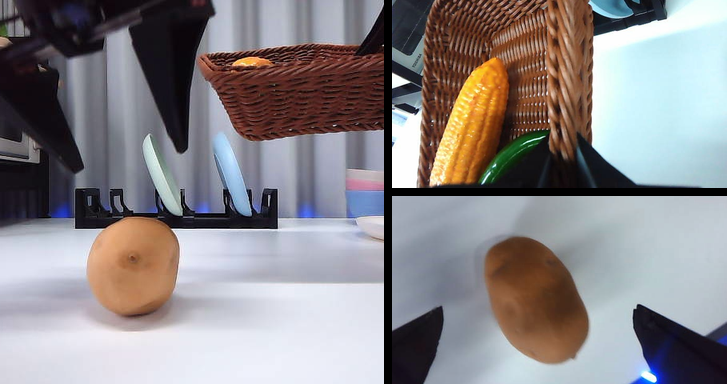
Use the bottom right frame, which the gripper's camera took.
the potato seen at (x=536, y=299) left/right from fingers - 2 mm left
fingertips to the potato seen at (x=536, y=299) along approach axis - 31 mm
